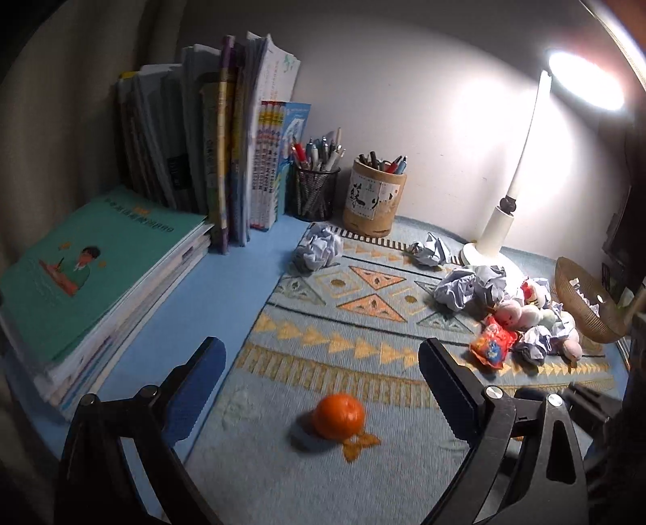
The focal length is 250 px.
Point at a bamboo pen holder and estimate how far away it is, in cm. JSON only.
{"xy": [374, 202], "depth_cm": 39.1}
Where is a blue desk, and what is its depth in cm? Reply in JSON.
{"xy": [194, 303], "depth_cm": 25.5}
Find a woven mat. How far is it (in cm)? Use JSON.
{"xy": [363, 477], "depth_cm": 13.8}
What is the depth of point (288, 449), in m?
0.153
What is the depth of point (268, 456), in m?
0.145
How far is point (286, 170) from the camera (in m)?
0.399
